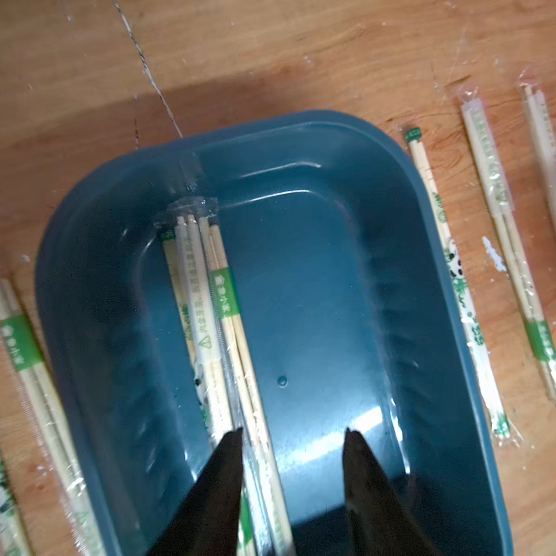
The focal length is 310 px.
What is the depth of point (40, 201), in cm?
17.5
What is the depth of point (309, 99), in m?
0.194
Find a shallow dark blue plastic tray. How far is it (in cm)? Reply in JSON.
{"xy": [355, 334], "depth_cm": 19.7}
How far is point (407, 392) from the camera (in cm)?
19.3
